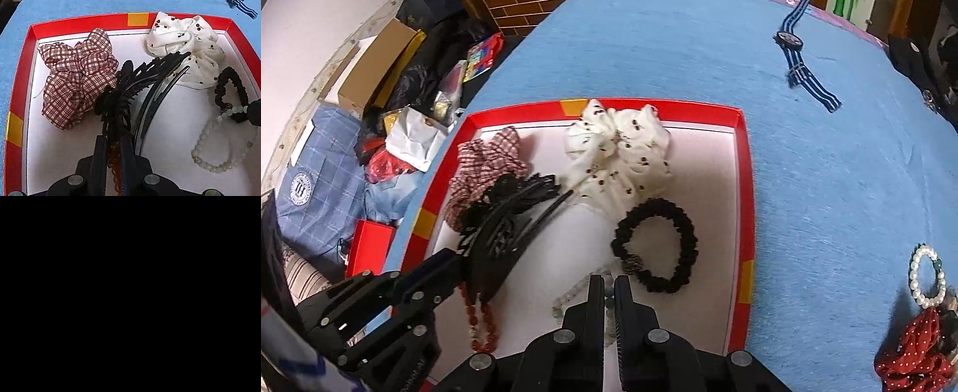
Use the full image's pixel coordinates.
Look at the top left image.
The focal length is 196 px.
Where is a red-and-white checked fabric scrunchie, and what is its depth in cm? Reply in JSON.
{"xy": [74, 82], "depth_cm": 15.7}
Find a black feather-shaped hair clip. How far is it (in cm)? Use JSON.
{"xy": [131, 82], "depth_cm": 15.5}
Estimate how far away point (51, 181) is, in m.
0.137
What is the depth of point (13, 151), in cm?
13.2
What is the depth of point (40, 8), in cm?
26.8
